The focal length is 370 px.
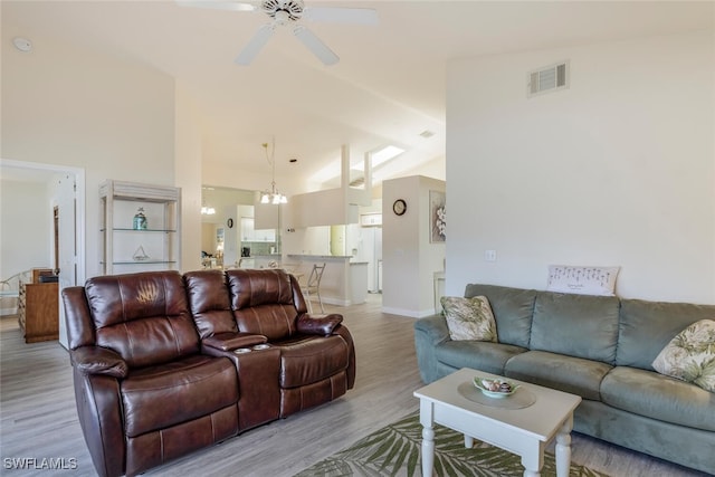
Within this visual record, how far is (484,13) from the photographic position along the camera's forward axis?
10.3 ft

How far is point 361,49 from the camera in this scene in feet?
13.4

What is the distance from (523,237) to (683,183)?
1.28 meters

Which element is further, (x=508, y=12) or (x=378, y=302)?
(x=378, y=302)

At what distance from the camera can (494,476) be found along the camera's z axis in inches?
81.0

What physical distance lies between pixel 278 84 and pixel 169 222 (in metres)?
2.37

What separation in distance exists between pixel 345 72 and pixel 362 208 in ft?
17.3

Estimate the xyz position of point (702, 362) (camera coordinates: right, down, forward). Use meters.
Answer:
(2.04, 0.73, 2.19)

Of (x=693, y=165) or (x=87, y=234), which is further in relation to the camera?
(x=87, y=234)

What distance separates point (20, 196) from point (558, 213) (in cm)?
829

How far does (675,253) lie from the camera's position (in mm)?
2965

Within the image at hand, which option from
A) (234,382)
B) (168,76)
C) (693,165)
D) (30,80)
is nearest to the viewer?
(234,382)

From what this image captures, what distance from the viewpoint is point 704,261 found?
286 centimetres

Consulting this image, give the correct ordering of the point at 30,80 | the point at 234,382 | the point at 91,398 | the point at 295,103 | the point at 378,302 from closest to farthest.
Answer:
1. the point at 91,398
2. the point at 234,382
3. the point at 30,80
4. the point at 295,103
5. the point at 378,302

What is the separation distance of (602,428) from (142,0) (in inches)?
192

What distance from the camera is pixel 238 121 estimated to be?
19.8ft

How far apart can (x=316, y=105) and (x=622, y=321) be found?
191 inches

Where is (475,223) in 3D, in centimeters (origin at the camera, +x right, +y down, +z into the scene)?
(129, -16, 407)

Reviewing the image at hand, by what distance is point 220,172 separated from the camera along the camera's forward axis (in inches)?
308

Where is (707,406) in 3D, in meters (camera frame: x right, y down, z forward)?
(1.90, 0.91, 2.01)

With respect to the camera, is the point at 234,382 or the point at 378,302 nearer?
the point at 234,382

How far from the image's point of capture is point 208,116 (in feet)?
19.0

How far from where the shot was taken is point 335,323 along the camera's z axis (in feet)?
10.2
